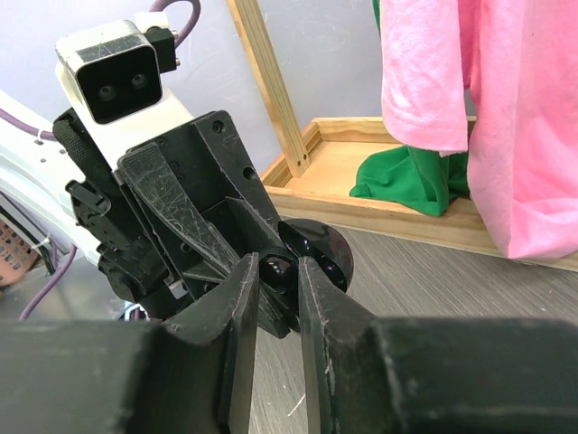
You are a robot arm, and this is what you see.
Pixel (536,231) closer than 60cm to the lens? Yes or no?

Yes

camera to pixel (205,325) distance pls
Give it in centimeters. Leave out the unit.

7.7

quick q: pixel (504,81) farther from cam than pixel (367,247)? Yes or no?

No

Depth reading at pixel (130,67)? Give it in centimeters. Leave out the unit.

17.8

quick check: pixel (504,123) or pixel (301,40) closer to cam?

pixel (504,123)

